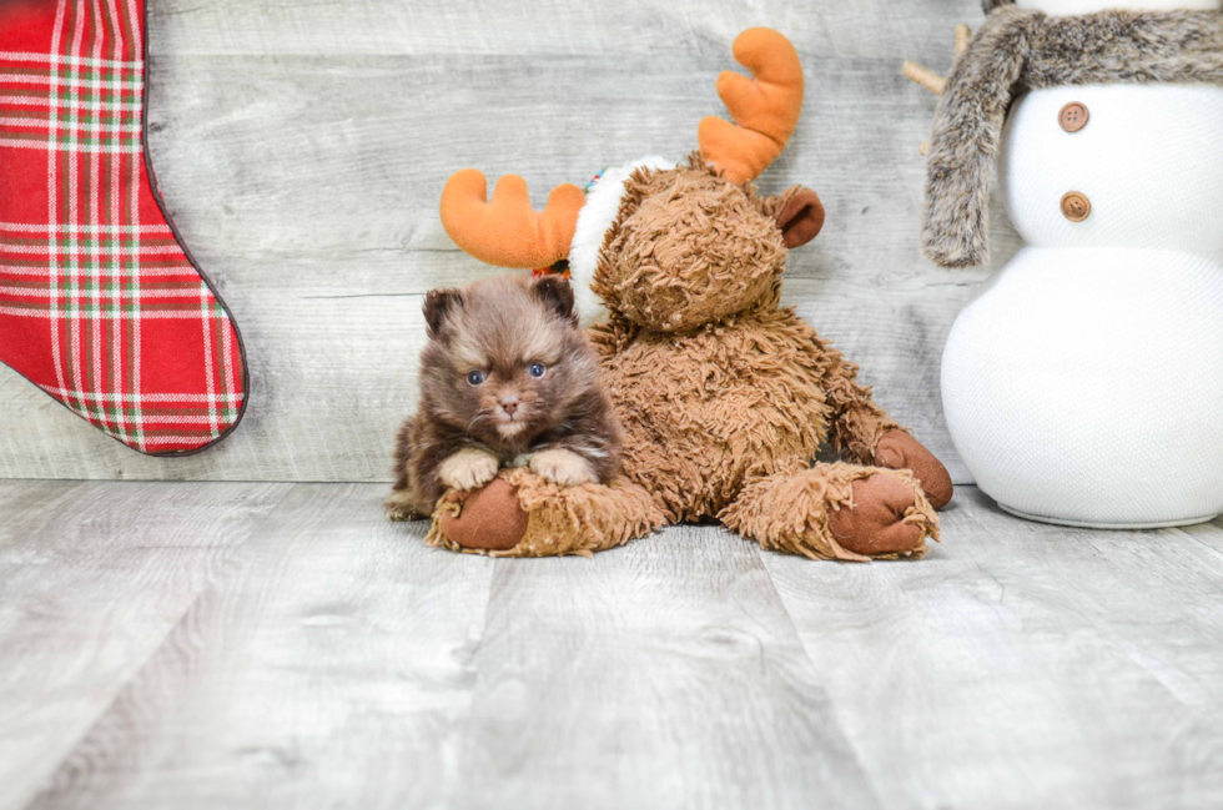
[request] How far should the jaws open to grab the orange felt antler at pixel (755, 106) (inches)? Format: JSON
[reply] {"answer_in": 2.3}
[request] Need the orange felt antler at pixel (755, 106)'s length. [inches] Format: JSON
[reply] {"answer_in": 4.2}
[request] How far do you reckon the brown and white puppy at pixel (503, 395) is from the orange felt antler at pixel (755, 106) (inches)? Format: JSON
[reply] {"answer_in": 11.2}
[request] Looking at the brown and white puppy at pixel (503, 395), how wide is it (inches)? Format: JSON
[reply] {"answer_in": 6.0}
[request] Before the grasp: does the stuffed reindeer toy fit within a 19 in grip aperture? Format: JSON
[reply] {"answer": true}
